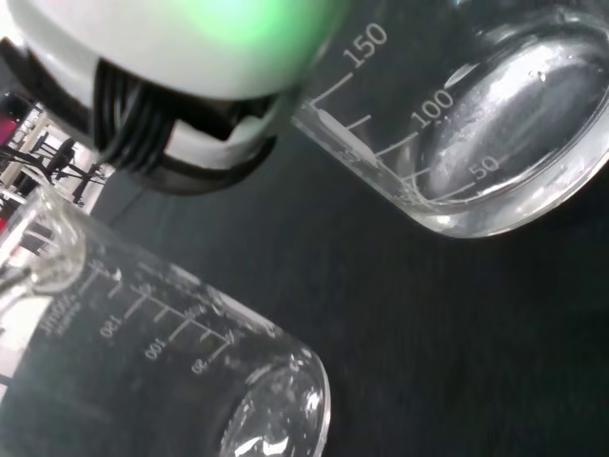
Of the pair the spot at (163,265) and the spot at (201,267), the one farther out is the spot at (201,267).
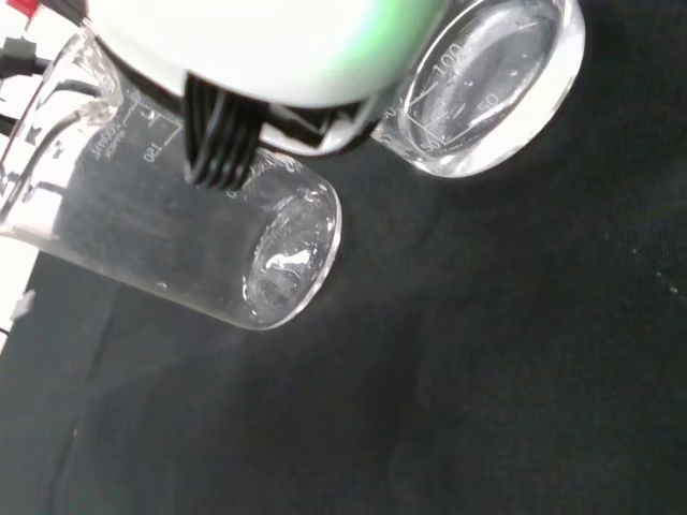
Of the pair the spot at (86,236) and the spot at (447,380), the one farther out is the spot at (86,236).
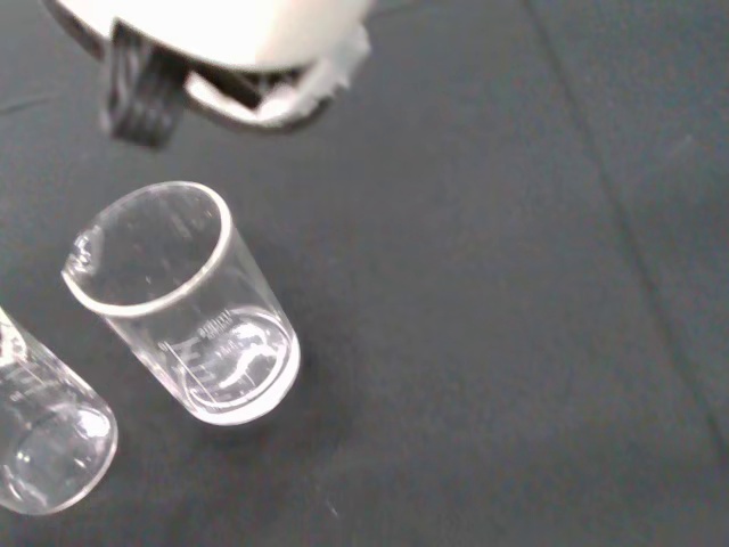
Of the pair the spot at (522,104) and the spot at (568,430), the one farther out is the spot at (522,104).
